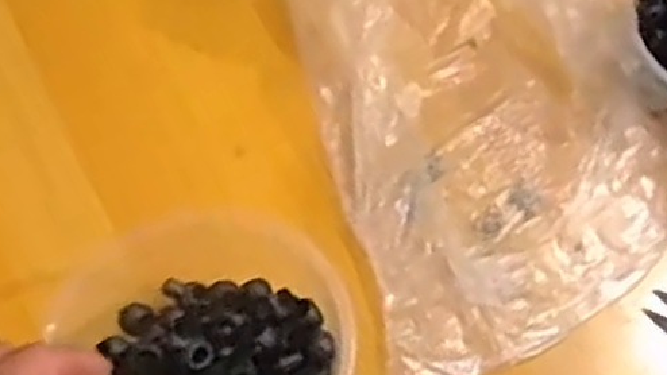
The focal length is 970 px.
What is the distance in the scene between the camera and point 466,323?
506mm

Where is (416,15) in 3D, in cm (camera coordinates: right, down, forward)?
(5.2, -10.8, 61.1)

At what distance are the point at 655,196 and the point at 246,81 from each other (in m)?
0.250

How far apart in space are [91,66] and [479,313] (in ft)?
0.916

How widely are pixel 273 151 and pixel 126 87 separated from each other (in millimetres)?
101

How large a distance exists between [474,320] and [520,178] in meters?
0.090

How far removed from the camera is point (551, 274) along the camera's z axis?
0.516 m

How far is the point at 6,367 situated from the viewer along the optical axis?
14.51 inches

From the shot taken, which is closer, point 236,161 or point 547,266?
point 547,266

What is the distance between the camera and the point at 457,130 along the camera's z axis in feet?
1.852

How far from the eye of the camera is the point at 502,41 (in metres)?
0.589

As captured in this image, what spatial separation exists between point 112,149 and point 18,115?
2.55 inches

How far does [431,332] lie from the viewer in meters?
0.504

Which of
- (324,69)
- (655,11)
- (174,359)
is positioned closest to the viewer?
(174,359)

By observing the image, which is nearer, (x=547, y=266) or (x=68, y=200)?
(x=547, y=266)

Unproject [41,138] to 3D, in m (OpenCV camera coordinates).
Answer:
(-0.166, -0.028, 0.593)

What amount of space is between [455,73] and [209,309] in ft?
0.667

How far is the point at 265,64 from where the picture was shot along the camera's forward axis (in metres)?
0.596

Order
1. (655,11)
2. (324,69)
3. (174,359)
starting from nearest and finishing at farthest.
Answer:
(174,359), (655,11), (324,69)

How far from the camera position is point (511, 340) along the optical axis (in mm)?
500

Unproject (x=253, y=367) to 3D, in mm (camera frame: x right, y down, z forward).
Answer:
(-38, 87, 481)

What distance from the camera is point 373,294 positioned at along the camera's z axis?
0.522 meters
